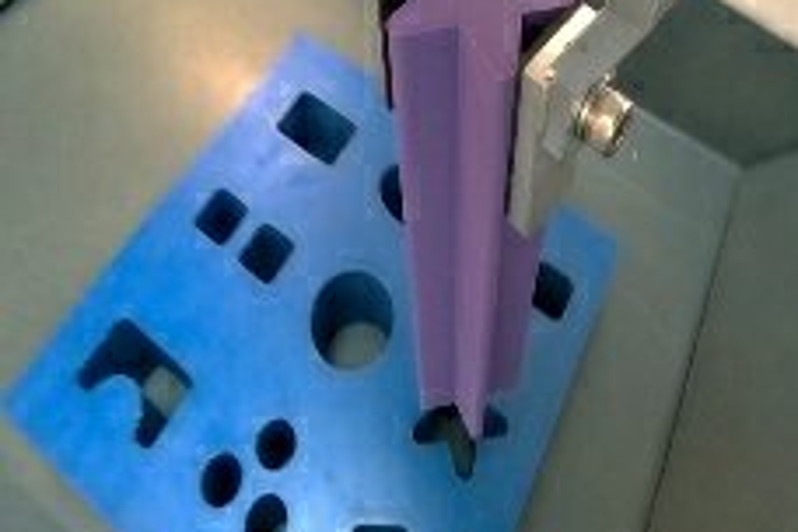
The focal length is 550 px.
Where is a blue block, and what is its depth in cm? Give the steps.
Position in the image: (211, 362)
Endpoints: (144, 226), (516, 524)
Span in pixels = √((516 − 144)² + (524 − 226)²) = 477 px
True span ≈ 22.9 cm
Depth = focal length × true span ÷ span in pixels = 550 × 22.9 ÷ 477 = 26.4 cm
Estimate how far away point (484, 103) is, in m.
0.120
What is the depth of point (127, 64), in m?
0.411
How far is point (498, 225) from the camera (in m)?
0.139
